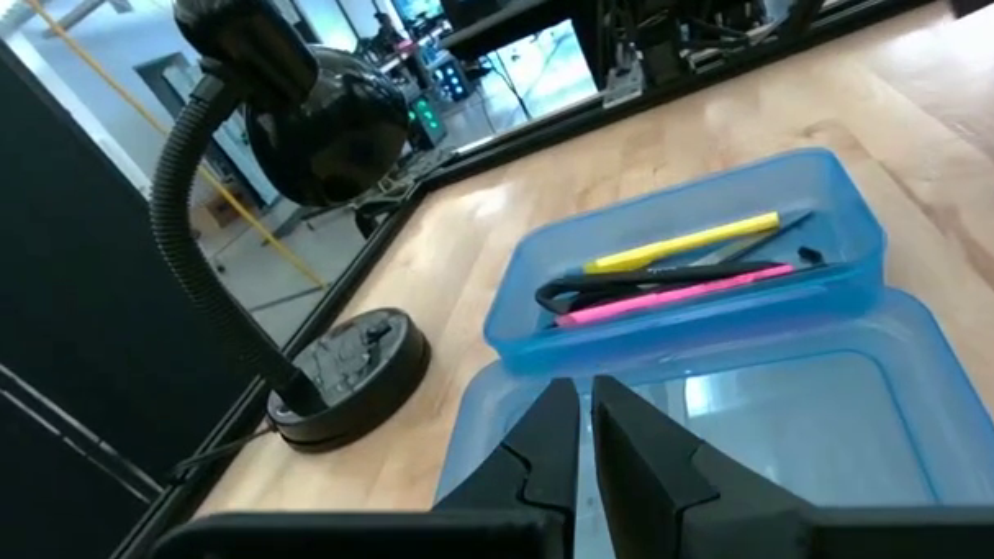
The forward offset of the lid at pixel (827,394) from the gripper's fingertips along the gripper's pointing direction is 11 centimetres.
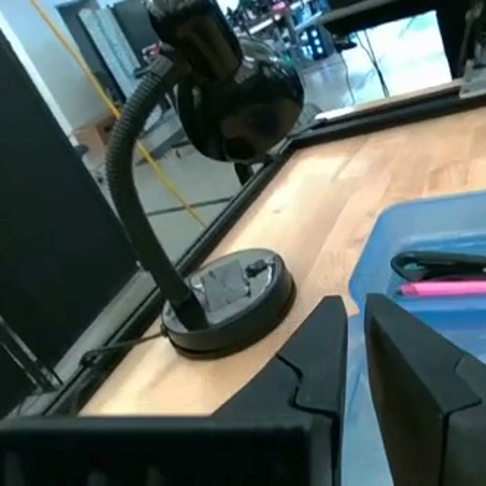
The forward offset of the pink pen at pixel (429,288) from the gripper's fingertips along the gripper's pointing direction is 22 centimetres.
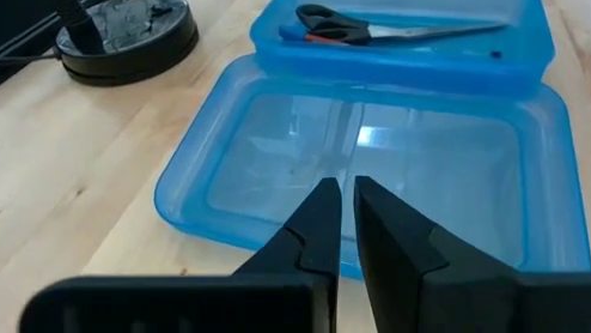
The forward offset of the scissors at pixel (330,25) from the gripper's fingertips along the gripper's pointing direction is 26 centimetres.
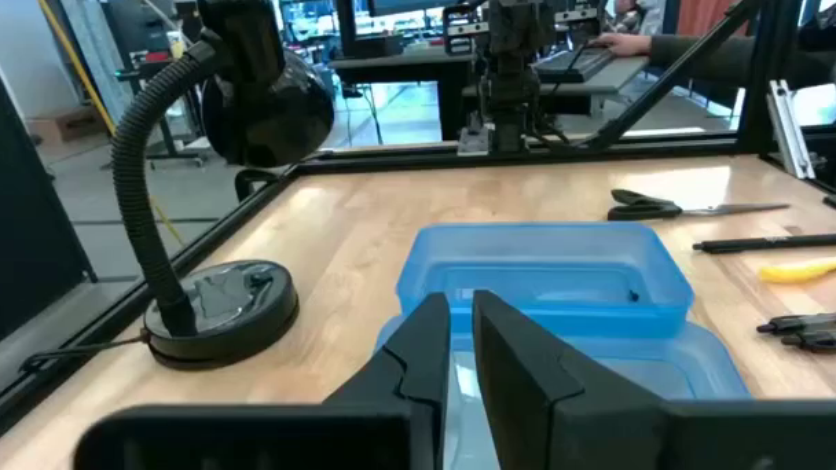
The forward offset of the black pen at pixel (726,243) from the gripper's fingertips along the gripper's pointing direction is 31 centimetres.
